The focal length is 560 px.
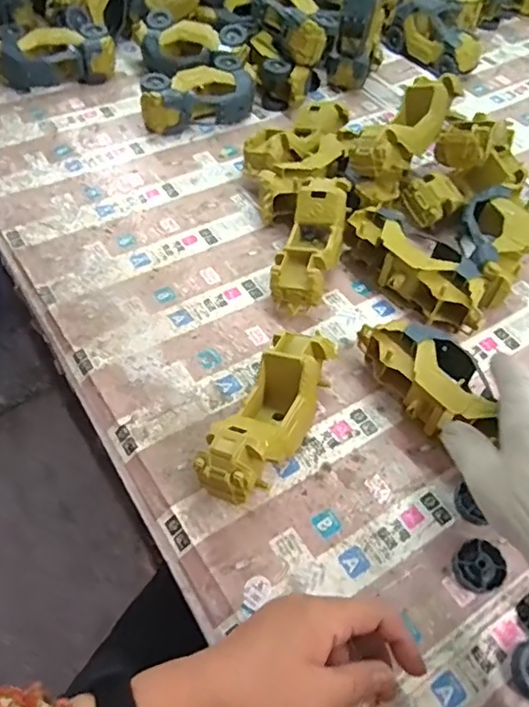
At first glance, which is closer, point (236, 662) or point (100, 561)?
point (236, 662)

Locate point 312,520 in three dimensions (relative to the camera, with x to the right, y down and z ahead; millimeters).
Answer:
(39, 135, 453)

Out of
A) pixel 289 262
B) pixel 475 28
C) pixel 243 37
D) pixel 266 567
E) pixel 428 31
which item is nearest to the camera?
pixel 266 567

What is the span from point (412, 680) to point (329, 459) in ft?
0.567

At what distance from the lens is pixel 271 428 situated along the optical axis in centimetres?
44.9

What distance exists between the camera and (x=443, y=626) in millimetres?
411

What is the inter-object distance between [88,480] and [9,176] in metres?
0.719

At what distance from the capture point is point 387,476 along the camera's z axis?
1.575 feet

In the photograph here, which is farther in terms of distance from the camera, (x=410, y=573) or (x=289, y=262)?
(x=289, y=262)

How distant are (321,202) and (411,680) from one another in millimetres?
448

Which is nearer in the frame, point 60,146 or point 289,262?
point 289,262

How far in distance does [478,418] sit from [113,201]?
0.479m

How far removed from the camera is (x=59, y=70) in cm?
80.8

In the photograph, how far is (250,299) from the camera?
1.953 feet

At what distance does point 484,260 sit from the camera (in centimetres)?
56.8

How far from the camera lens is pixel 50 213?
65.4 centimetres

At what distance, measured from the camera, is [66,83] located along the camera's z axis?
2.673ft

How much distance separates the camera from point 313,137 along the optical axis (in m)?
0.705

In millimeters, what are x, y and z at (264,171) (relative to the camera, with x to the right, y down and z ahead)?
(0, -209, 651)

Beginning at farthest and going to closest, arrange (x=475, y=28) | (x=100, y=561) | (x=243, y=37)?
(x=100, y=561), (x=475, y=28), (x=243, y=37)

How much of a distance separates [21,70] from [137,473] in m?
0.633

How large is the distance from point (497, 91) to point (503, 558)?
747 mm

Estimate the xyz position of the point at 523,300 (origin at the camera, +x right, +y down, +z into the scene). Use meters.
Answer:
(0.283, -0.058, 0.613)
